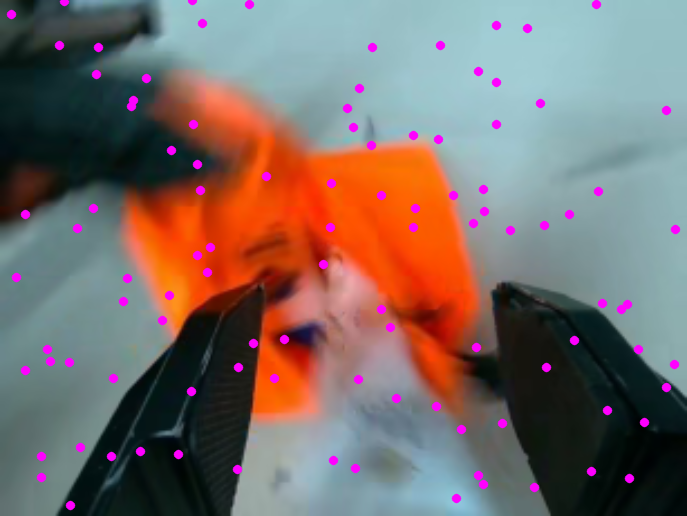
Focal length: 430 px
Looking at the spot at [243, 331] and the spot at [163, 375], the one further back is the spot at [243, 331].
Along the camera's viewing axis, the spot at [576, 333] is 3 in out.
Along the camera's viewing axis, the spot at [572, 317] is 3 in out.
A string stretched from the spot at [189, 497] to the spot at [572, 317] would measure 3 in.
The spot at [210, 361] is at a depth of 3 in.
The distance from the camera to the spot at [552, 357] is 3 in.
